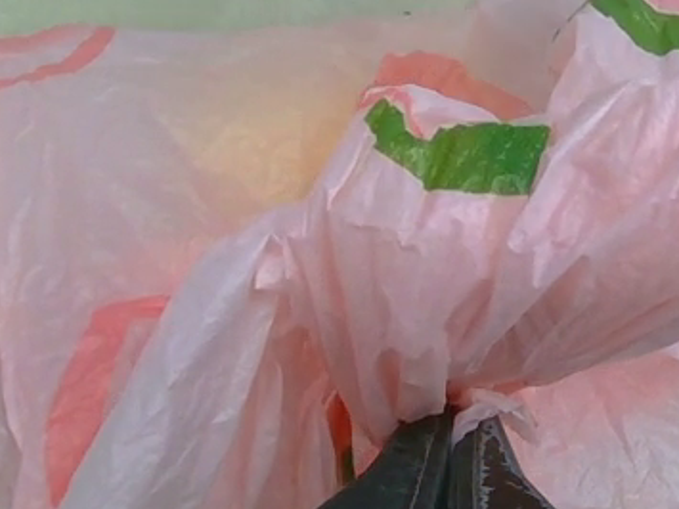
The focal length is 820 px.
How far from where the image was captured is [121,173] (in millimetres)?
222

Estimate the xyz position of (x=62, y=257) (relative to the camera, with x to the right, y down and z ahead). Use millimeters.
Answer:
(-64, 1, 210)

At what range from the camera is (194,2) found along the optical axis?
0.962 ft

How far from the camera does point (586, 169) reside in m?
0.12

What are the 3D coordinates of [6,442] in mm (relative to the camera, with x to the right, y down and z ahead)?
(-71, 42, 195)

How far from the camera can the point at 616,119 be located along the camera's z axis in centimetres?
11.8

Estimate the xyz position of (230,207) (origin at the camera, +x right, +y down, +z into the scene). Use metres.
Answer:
(-0.027, -0.012, 0.224)

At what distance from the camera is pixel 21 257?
0.685ft

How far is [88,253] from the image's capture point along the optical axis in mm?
211

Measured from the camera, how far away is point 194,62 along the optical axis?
0.802ft

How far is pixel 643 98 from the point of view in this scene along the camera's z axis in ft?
0.39

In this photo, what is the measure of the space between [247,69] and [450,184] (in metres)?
0.15

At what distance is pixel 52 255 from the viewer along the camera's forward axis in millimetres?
210
